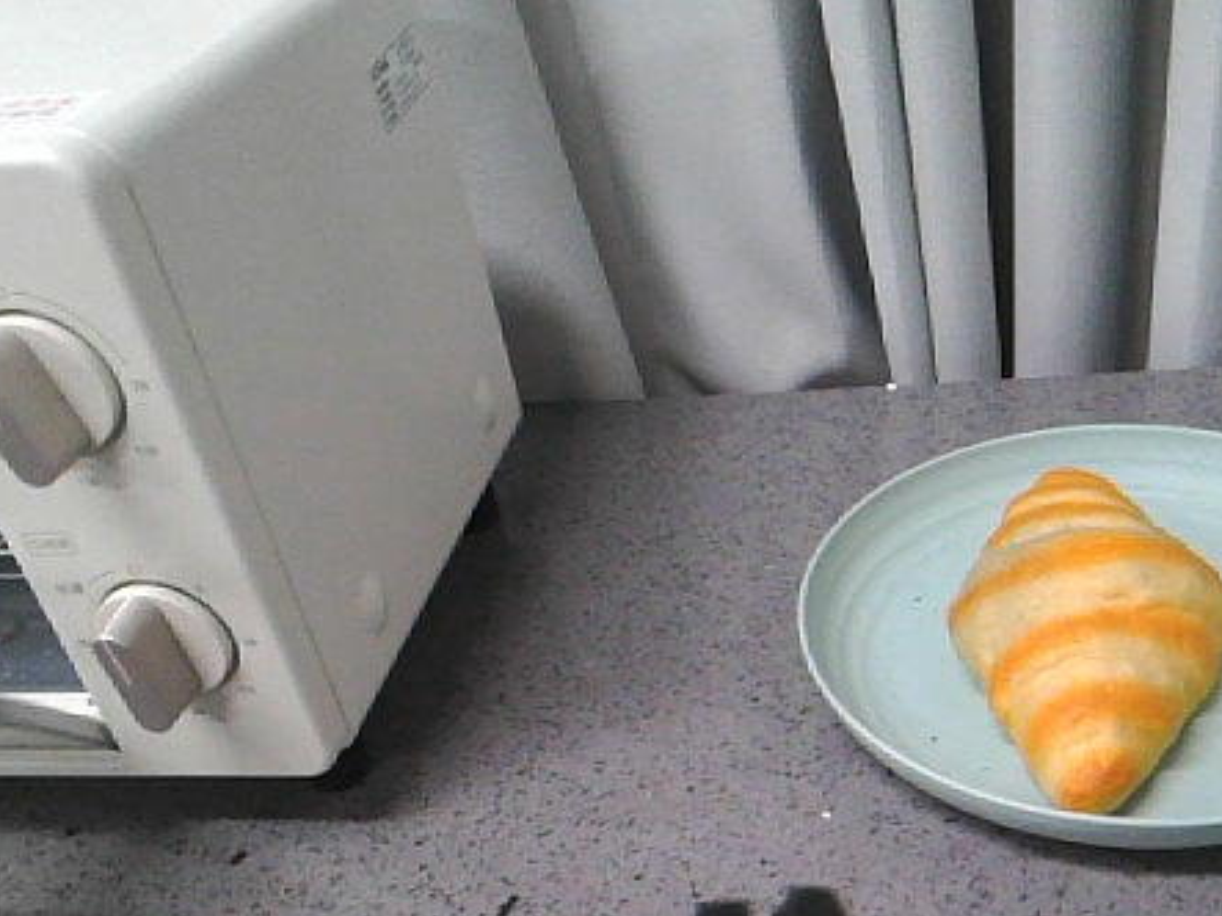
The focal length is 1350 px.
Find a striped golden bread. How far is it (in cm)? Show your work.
Position in the image: (1099, 630)
Edge pixels: (981, 555), (1183, 726)
Size in the image = √((1183 − 981)² + (726 − 555)²) = 265 px
Physical size ≈ 7.9 cm
Depth = focal length × physical size ÷ size in the image = 1350 × 7.9 ÷ 265 = 40.2 cm
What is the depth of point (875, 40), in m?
0.51
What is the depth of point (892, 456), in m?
0.55
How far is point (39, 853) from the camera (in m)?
0.41
